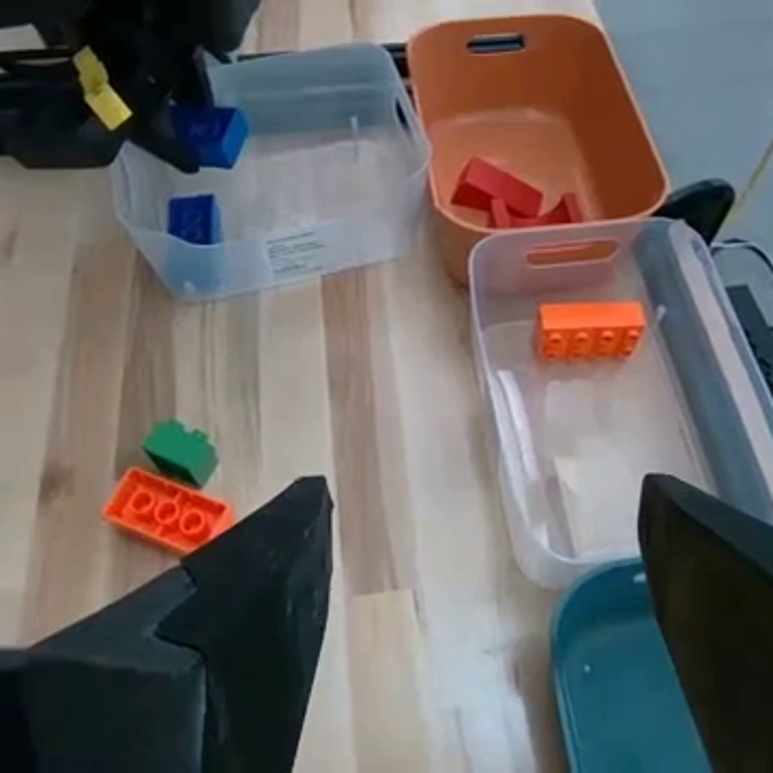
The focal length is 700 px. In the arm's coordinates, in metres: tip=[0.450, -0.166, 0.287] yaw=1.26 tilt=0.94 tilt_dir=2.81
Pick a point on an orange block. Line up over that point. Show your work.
Orange block: pixel (591, 325)
Where the gripper would land: (419, 741)
Error right in the image ~ 0.106 m
Error up in the image ~ 0.228 m
Image right, in the arm's axes = (cos(yaw), sin(yaw)) = (cos(1.26), sin(1.26)) = (0.306, 0.952)
Image up, in the arm's axes = (-sin(yaw), cos(yaw)) = (-0.952, 0.306)
Move = error right * image right + error up * image up = 0.106 * (0.306, 0.952) + 0.228 * (-0.952, 0.306) = (-0.185, 0.171) m
Goal = tip + move = (0.450, -0.166) + (-0.185, 0.171) = (0.265, 0.005) m
Distance to move = sqrt((-0.185)**2 + 0.171**2) = 0.252 m
Lined up before moving (within 0.02 m)? 0.252 >= 0.02, so no
